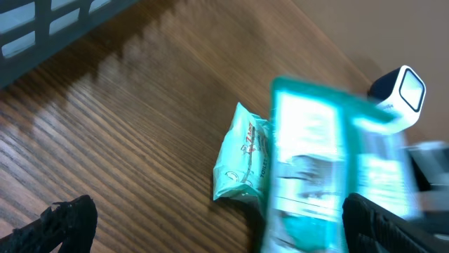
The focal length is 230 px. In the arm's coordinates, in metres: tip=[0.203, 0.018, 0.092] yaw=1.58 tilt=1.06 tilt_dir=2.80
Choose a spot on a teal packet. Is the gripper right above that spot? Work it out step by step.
Teal packet: pixel (242, 165)
Going straight down, the gripper lands at: (150, 227)
Gap right in the picture ~ 0.068 m
Gap up in the picture ~ 0.054 m
Picture right, in the arm's axes = (cos(yaw), sin(yaw)) = (cos(1.58), sin(1.58)) = (-0.009, 1.000)
Picture up, in the arm's axes = (-sin(yaw), cos(yaw)) = (-1.000, -0.009)
Move = gap right * picture right + gap up * picture up = 0.068 * (-0.009, 1.000) + 0.054 * (-1.000, -0.009) = (-0.055, 0.068) m
Target = tip + move = (0.203, 0.018) + (-0.055, 0.068) = (0.148, 0.086) m
Distance to move = sqrt((-0.055)**2 + 0.068**2) = 0.087 m
Lined up (within 0.02 m)? 0.087 >= 0.02, so no
